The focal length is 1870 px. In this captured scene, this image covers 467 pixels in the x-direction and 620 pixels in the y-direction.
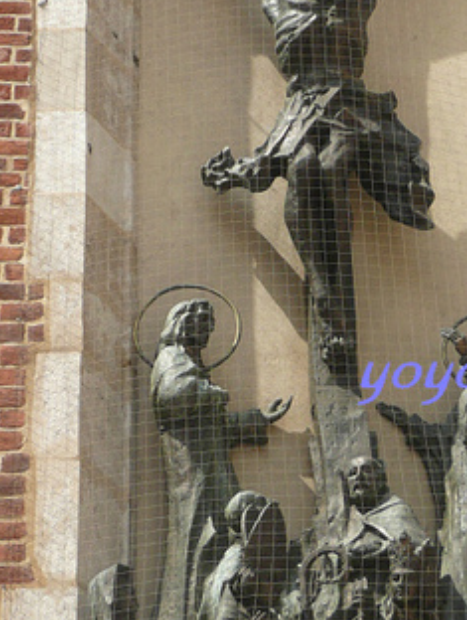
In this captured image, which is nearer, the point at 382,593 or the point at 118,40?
the point at 382,593

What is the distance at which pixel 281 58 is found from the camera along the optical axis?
7428 mm

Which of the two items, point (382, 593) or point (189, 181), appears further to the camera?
point (189, 181)

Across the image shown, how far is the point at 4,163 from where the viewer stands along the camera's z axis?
23.5 ft

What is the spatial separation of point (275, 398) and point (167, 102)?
4.58ft

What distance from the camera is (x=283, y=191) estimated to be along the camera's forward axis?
7.53 metres

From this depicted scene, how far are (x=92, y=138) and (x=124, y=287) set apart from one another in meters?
0.60

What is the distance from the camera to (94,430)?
6.78 m

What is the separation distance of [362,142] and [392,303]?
638 mm

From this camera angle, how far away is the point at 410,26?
7.97 meters

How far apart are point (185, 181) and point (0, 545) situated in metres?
1.80

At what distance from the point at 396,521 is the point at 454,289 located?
1.27 meters

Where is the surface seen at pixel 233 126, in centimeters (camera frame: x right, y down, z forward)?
(0, -75, 767)

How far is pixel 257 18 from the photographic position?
7.87 metres

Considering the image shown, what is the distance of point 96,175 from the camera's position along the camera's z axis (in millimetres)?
7249

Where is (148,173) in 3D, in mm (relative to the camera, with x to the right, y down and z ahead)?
(-341, -544, 7502)

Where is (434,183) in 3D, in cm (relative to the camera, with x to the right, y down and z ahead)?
(81, -51, 756)

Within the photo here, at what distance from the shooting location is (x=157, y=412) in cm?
680

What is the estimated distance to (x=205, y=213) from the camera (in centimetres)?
744

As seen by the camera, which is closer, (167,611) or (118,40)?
(167,611)

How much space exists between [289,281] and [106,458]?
110cm
